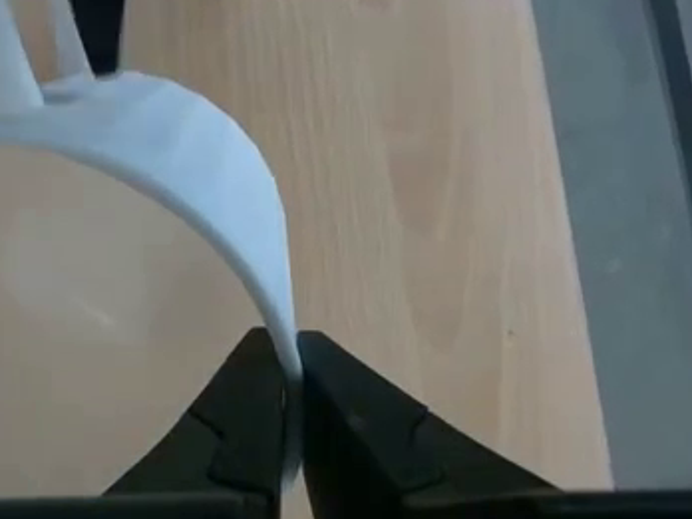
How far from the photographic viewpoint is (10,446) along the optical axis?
0.133 metres

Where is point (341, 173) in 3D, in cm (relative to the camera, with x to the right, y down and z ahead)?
(-0.3, -3.4, 26.0)

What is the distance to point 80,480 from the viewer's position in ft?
0.440

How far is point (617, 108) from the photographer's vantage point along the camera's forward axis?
156.8cm

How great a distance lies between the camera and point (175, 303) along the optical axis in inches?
5.72

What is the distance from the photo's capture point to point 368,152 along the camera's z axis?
0.265 metres

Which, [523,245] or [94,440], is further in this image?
[523,245]

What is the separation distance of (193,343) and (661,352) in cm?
161.8

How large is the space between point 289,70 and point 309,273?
8.1 centimetres

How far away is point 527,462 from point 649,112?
1.514 m

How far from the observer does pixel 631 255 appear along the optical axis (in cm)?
155.9

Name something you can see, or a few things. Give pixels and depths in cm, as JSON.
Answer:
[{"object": "white mug", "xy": [14, 297], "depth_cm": 13.9}]

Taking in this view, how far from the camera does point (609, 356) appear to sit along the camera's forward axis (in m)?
1.522

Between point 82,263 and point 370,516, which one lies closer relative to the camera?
point 370,516

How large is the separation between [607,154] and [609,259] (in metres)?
0.237

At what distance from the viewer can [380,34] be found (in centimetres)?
27.1

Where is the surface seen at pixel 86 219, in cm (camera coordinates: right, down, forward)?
(-5.8, -0.9, 13.8)

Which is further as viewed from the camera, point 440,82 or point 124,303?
point 440,82
